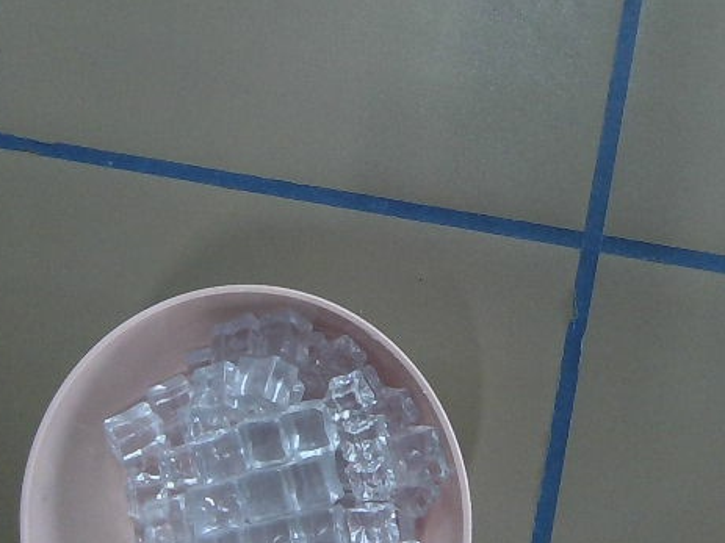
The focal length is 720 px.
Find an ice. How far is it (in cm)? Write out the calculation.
Pixel: (132, 431)
Opposite edges: (124, 411), (142, 448)
Size in pixels = sqrt((142 - 124)^2 + (448 - 411)^2) = 41 px
True size ≈ 2.1 cm
Depth = focal length * true size / size in pixels = 720 * 2.1 / 41 = 36.9 cm
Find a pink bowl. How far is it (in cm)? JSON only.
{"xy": [75, 529], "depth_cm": 35.3}
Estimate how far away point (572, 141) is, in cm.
41.2
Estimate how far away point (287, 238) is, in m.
0.426
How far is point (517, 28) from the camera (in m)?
0.424
